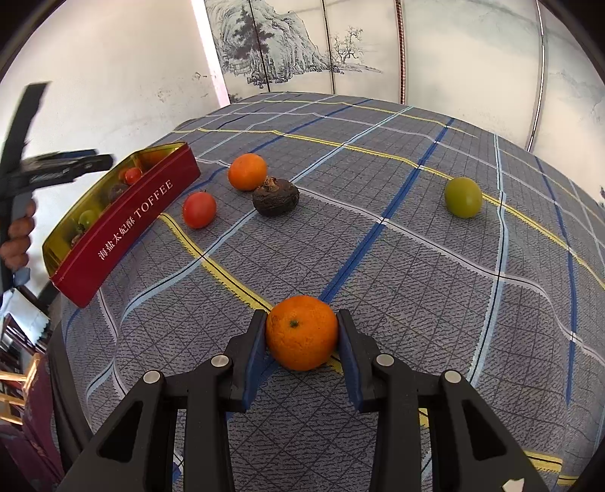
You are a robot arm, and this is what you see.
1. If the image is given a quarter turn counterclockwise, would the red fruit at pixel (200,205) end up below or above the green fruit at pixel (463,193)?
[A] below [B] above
A
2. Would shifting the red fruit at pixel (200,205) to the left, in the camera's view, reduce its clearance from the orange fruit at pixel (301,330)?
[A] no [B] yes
A
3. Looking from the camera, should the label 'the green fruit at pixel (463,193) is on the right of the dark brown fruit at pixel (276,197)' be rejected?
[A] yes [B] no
B
